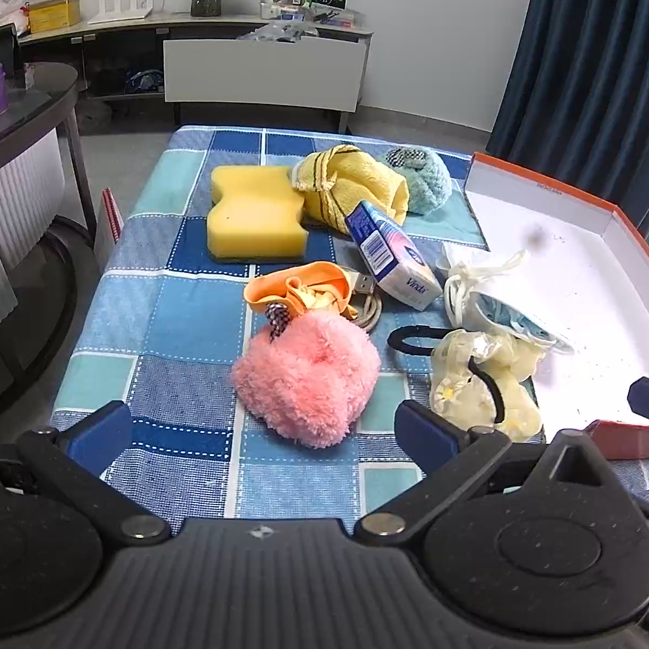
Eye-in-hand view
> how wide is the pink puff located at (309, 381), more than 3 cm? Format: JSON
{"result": true}
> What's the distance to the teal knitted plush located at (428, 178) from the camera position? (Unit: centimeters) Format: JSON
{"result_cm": 30.7}
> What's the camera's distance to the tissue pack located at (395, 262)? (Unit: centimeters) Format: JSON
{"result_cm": 22.1}
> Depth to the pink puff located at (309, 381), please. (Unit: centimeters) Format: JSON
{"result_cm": 16.6}
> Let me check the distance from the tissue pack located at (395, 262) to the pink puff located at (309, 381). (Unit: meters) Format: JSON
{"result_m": 0.096}
